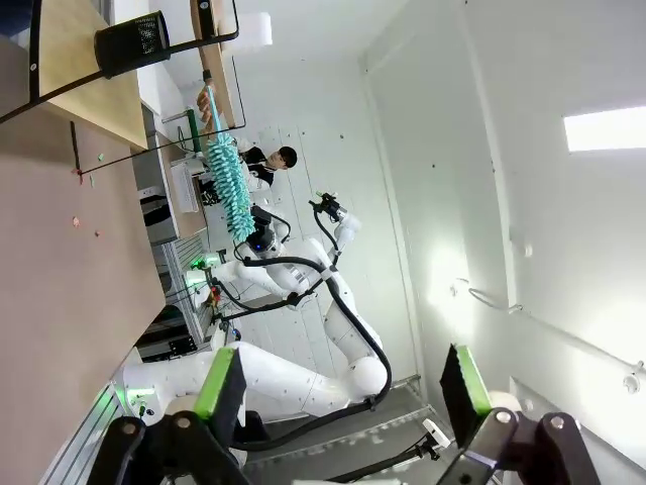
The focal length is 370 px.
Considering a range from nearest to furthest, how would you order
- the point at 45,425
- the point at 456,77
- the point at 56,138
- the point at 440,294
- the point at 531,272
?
1. the point at 45,425
2. the point at 56,138
3. the point at 531,272
4. the point at 456,77
5. the point at 440,294

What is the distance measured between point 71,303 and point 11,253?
0.535 ft

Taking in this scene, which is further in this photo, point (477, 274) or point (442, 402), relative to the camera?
point (442, 402)

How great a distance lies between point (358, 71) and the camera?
11.312ft

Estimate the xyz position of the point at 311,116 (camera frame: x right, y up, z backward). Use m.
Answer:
(-0.133, 1.303, -3.468)

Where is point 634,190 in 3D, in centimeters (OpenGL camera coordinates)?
(130.8, 24.4, -113.1)

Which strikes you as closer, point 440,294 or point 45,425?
point 45,425

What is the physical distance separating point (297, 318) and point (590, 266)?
9.205ft

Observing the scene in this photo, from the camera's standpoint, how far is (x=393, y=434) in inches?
127.44

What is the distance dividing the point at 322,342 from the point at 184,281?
7.156ft

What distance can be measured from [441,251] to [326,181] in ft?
4.35

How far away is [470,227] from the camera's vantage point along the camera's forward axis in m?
2.46

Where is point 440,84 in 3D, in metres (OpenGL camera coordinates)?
(0.829, 1.171, -2.350)

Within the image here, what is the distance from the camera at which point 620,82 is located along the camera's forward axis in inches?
40.93

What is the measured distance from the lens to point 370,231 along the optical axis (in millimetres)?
3679

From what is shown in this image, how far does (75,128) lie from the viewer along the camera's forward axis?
0.61m

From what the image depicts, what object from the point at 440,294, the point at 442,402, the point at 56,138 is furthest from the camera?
the point at 442,402

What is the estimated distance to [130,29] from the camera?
0.38 metres

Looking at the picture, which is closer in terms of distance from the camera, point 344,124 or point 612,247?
point 612,247

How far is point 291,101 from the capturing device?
3.42 meters

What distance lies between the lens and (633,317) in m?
1.22

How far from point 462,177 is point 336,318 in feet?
5.94

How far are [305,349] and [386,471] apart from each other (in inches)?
59.72
